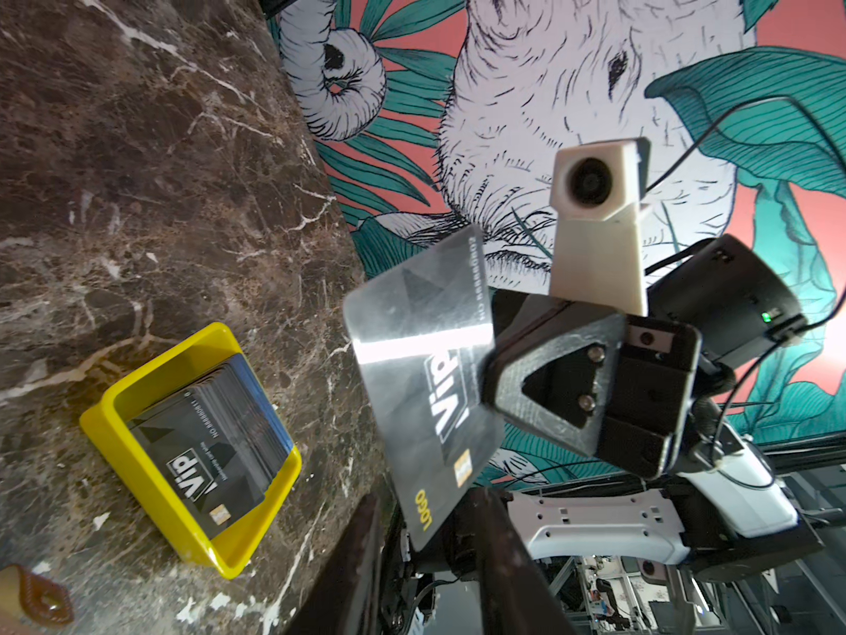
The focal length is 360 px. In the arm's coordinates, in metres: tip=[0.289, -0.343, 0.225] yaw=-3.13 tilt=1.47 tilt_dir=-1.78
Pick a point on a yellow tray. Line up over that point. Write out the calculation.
Yellow tray: pixel (106, 413)
Where the gripper would land: (25, 597)
Gap right in the image: about -0.016 m, after correcting for the viewing angle (in raw pixels, the point is right of the landing spot)
Gap up in the image: about 0.068 m
Image right, in the arm's axes = (cos(yaw), sin(yaw)) = (cos(-3.13), sin(-3.13)) = (-1.000, -0.012)
Image up, in the arm's axes = (-sin(yaw), cos(yaw)) = (0.012, -1.000)
Move = gap right * image right + gap up * image up = -0.016 * (-1.000, -0.012) + 0.068 * (0.012, -1.000) = (0.017, -0.068) m
New position = tip + move = (0.289, -0.343) + (0.017, -0.068) = (0.306, -0.411) m
Length of the move = sqrt(0.017^2 + (-0.068)^2) = 0.070 m
Lined up before the move (within 0.02 m)? 0.070 >= 0.02, so no
